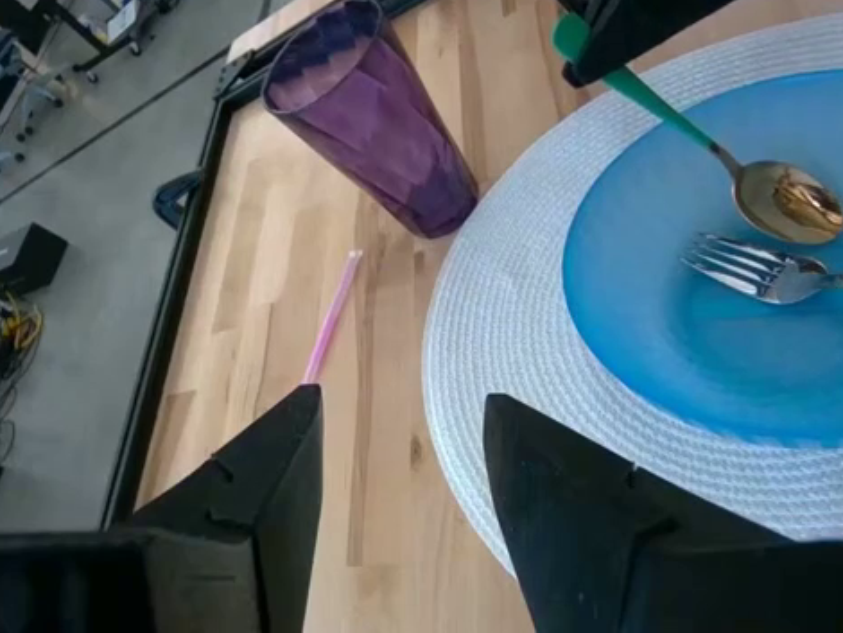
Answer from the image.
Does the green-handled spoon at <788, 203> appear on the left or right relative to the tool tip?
Looks like right.
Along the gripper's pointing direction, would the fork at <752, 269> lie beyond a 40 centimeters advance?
no
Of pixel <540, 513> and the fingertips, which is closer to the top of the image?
The fingertips are nearer the top of the image than pixel <540, 513>.
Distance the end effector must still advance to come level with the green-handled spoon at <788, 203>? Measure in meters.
0.180 meters ahead.
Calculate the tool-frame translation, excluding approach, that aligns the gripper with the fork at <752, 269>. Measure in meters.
The gripper should go 0.189 meters right and 0.021 meters down.
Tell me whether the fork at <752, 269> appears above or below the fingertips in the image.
The fork at <752, 269> appears above the fingertips in the image.
